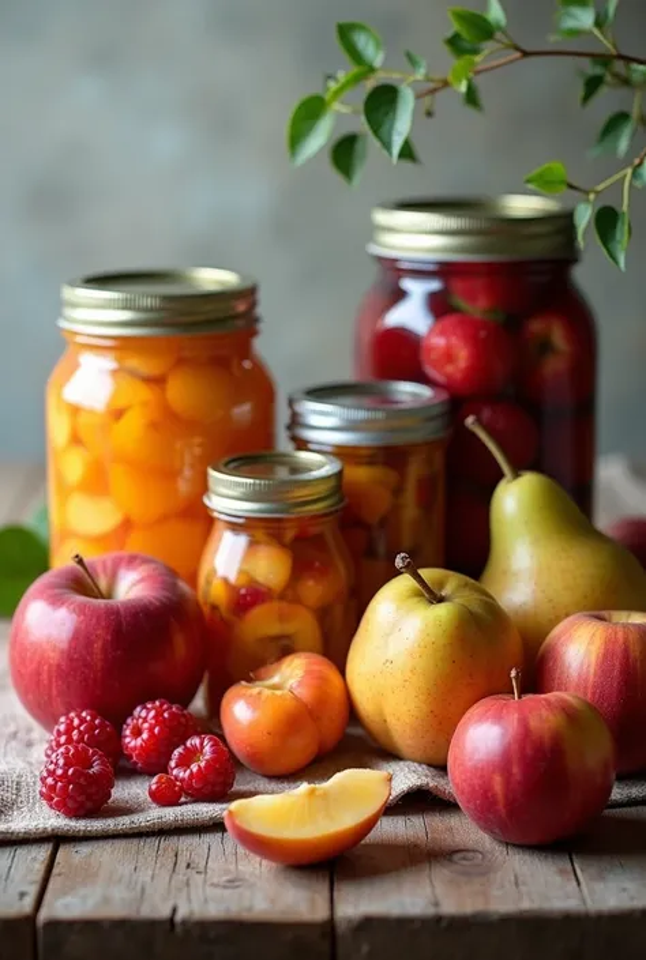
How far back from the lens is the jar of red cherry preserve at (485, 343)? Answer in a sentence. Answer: From the look of it, the jar of red cherry preserve at (485, 343) is 102.0 centimeters from the camera.
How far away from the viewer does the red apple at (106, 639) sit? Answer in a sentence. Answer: From the lens, the red apple at (106, 639) is about 93.0 centimeters away.
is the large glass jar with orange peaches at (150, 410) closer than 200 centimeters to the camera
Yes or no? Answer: Yes.
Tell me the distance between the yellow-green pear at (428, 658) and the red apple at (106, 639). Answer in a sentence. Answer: The 3D distance between the yellow-green pear at (428, 658) and the red apple at (106, 639) comes to 13.0 centimeters.
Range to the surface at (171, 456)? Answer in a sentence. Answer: The picture puts the surface at (171, 456) at a depth of 101.1 centimeters.
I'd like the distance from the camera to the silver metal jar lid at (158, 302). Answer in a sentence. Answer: The silver metal jar lid at (158, 302) lies at roughly 100.4 centimeters from the camera.
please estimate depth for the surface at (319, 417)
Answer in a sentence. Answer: The surface at (319, 417) lies at roughly 100.4 centimeters from the camera.
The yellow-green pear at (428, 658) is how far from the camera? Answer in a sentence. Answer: Looking through the camera, the yellow-green pear at (428, 658) is about 90.5 centimeters away.
